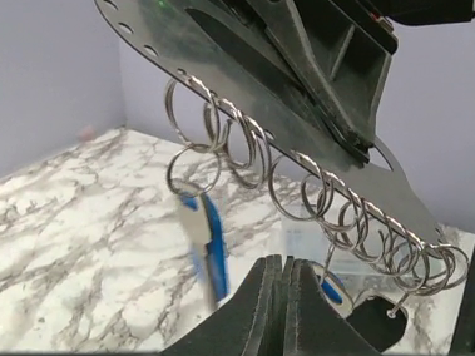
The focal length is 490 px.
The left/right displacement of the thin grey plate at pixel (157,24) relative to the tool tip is 3.7 cm left.
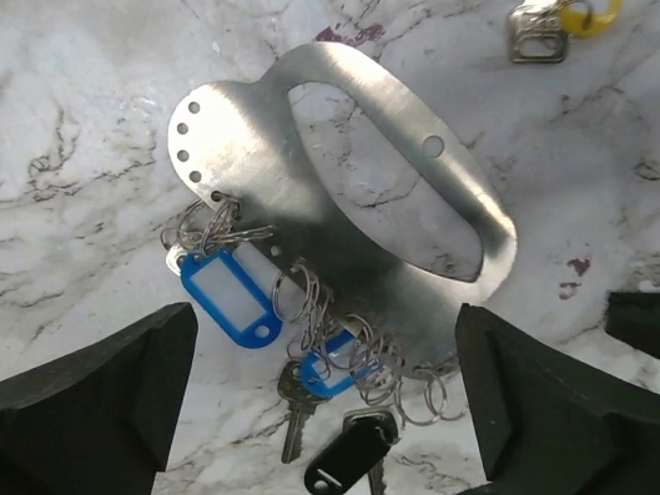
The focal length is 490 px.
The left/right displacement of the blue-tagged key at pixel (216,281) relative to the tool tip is 4.5 cm left.
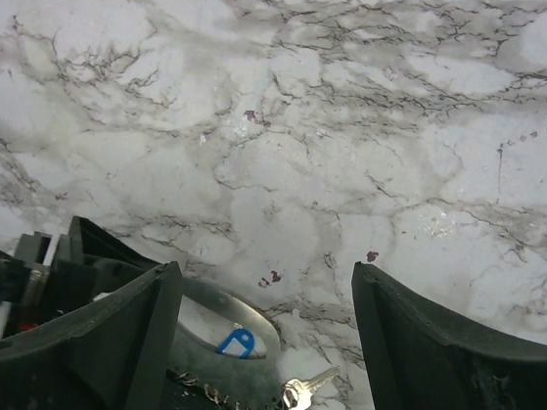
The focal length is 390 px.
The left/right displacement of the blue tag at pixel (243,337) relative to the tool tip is 2.5 cm left.
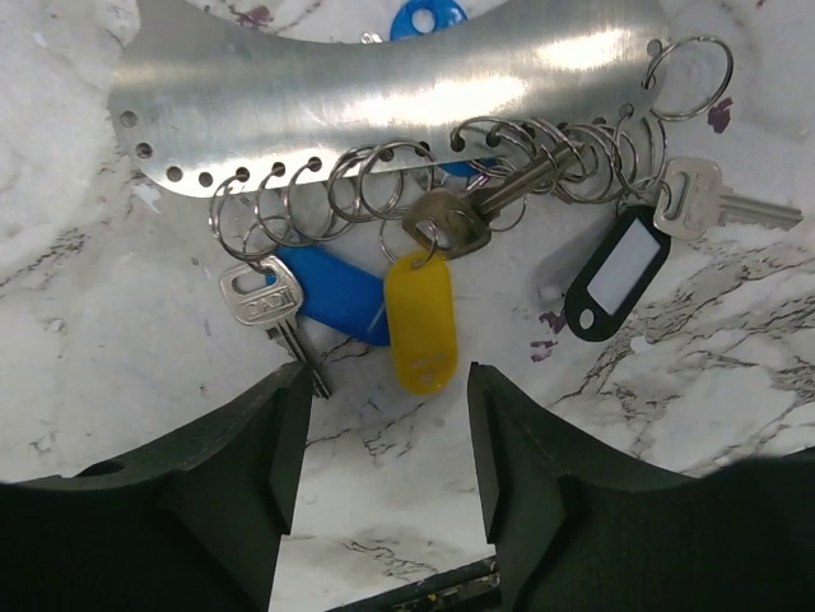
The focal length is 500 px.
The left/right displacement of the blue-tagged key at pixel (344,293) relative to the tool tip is 1.4 cm left.
